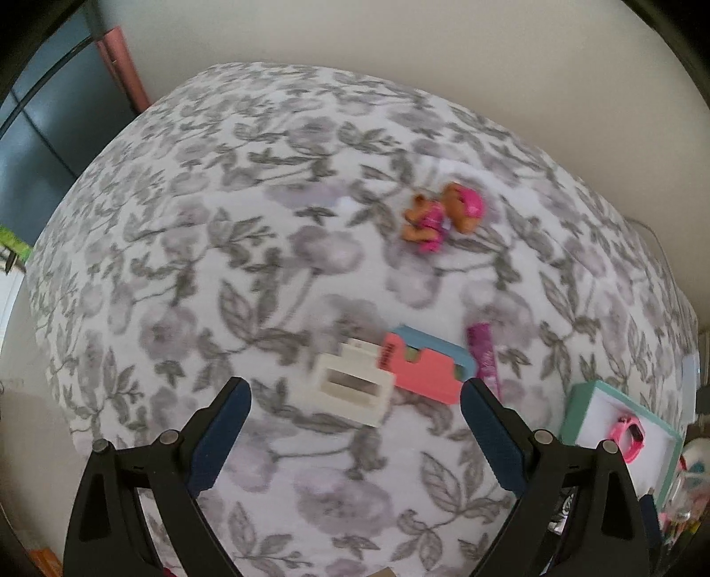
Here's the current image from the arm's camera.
1. What's the range from the camera to the point at column 426, row 115?
30 centimeters
2. How far is the point at column 136, row 260 away from the point at column 373, row 94?
39 centimeters
3. please estimate depth for the point at column 136, row 260
23 centimeters
4. Give me the depth of the point at column 331, row 349.
20 centimeters
5. what depth is the point at column 373, row 94 at
32 centimeters
6. What's the depth to the point at column 408, row 144?
28 centimeters
